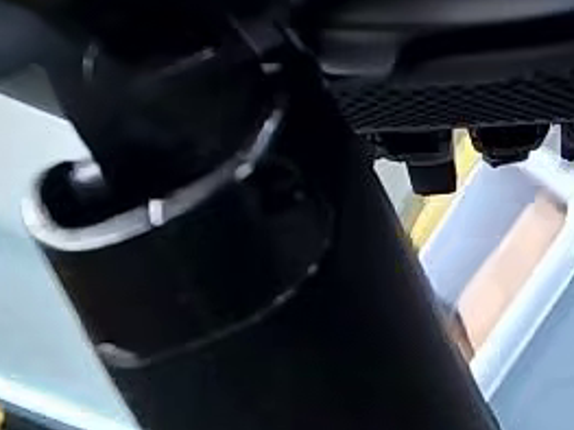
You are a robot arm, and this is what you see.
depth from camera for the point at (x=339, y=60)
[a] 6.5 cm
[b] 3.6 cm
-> a
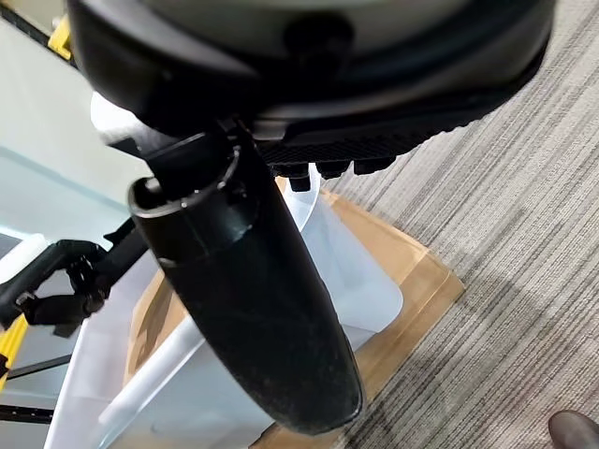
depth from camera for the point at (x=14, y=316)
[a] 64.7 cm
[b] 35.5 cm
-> b
